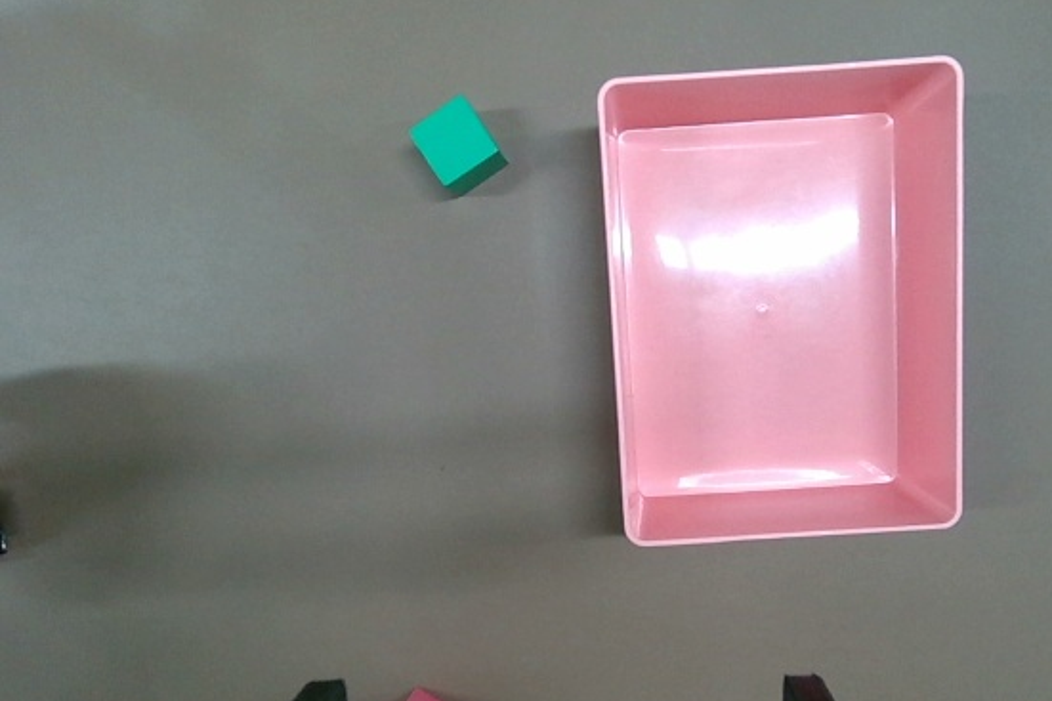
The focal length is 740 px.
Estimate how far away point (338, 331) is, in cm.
61.4
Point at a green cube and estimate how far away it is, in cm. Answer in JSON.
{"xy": [451, 138], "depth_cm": 54.1}
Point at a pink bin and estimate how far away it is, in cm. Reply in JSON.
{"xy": [787, 201], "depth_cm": 59.0}
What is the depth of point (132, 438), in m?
0.631
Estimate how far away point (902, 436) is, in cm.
60.5
